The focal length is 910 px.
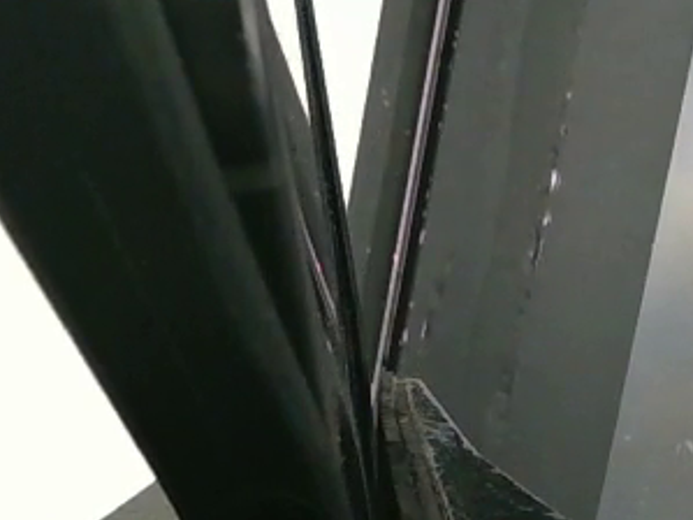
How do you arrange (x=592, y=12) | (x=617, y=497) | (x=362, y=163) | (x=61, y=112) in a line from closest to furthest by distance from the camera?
(x=61, y=112), (x=362, y=163), (x=592, y=12), (x=617, y=497)

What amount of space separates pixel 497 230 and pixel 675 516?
190mm

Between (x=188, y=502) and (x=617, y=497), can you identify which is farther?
(x=617, y=497)

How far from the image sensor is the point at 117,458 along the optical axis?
0.352 meters

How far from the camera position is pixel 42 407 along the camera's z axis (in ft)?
1.111

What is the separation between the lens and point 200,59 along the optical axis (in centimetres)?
5.1

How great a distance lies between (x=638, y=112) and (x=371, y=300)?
0.159 metres

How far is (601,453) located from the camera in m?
0.446

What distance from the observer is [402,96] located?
1.270 feet

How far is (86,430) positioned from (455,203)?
0.181m

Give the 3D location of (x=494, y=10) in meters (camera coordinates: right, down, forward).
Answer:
(0.064, -0.108, 0.397)

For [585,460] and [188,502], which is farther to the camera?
[585,460]

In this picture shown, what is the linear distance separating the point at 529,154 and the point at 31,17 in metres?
0.380

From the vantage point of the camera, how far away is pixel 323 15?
36.7cm

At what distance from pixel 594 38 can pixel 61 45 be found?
40.2 cm

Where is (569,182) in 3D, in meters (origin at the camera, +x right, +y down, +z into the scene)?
(0.103, -0.036, 0.421)

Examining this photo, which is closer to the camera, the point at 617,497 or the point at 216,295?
the point at 216,295

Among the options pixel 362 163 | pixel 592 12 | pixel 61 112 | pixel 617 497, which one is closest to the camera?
pixel 61 112

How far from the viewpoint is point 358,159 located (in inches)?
15.03

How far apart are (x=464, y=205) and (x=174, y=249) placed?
0.355 m

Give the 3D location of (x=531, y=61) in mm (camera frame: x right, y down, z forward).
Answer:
(82, -88, 407)

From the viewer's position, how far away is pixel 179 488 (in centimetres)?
6.3

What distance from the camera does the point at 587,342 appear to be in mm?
435
